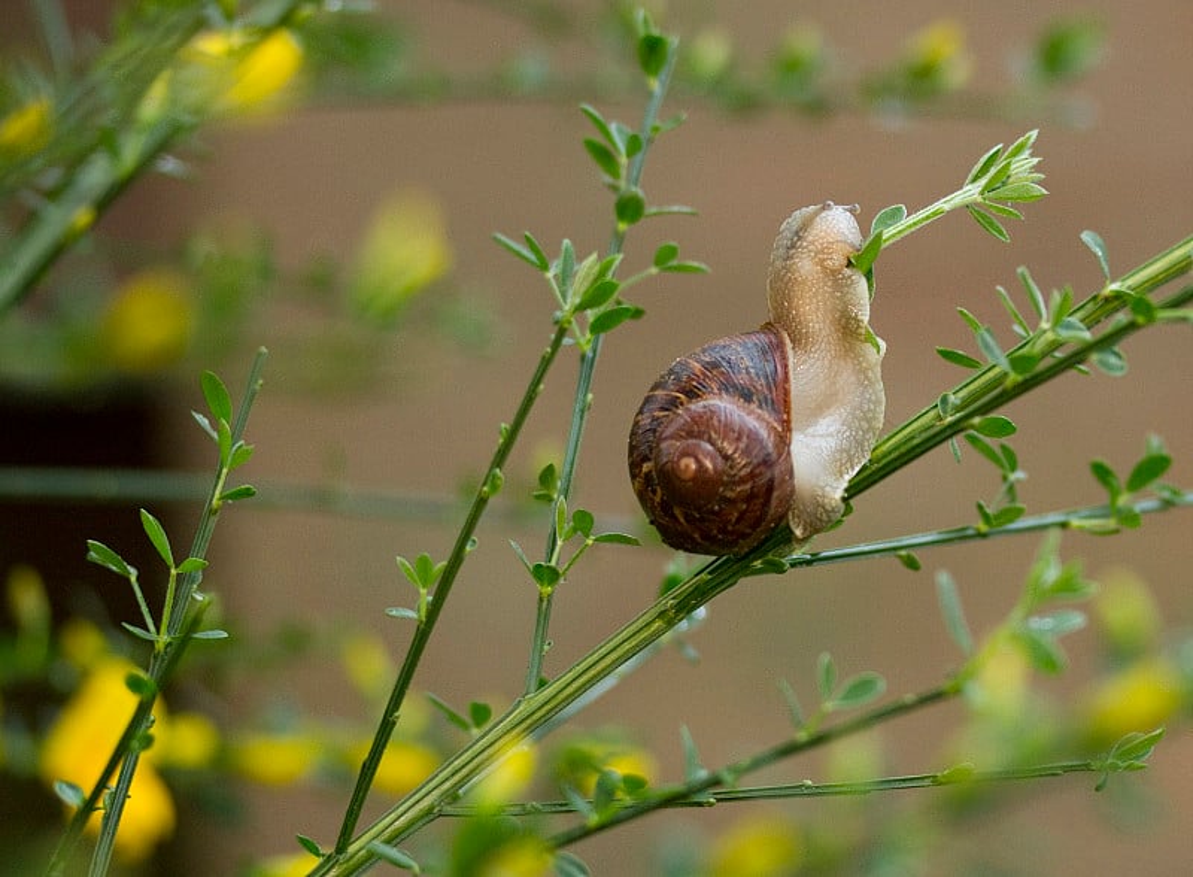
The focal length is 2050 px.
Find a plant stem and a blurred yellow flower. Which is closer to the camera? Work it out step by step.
Plant stem: at (591, 370), depth ≈ 24.8 cm
Blurred yellow flower: at (94, 749), depth ≈ 35.0 cm
Comparison: 24.8 < 35.0
Closer: plant stem
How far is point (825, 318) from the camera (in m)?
0.277
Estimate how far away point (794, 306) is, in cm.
28.2
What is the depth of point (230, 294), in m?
0.433
